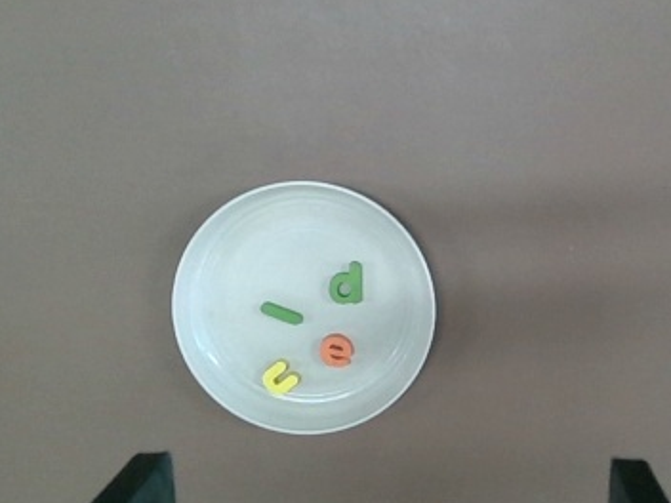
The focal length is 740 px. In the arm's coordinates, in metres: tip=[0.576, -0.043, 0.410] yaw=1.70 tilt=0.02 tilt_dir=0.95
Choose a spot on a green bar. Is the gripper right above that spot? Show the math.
Green bar: pixel (271, 307)
Spot straight below the gripper: (420, 213)
Error right in the picture ≈ -0.117 m
Error up in the picture ≈ -0.071 m
Picture right, in the arm's axes = (cos(yaw), sin(yaw)) = (cos(1.70), sin(1.70)) = (-0.129, 0.992)
Picture up, in the arm's axes = (-sin(yaw), cos(yaw)) = (-0.992, -0.129)
Move = error right * picture right + error up * picture up = -0.117 * (-0.129, 0.992) + (-0.071) * (-0.992, -0.129) = (0.086, -0.107) m
New position = tip + move = (0.576, -0.043) + (0.086, -0.107) = (0.662, -0.150) m
Distance to move = sqrt(0.086^2 + (-0.107)^2) = 0.137 m
Lined up (within 0.02 m)? 0.137 >= 0.02, so no
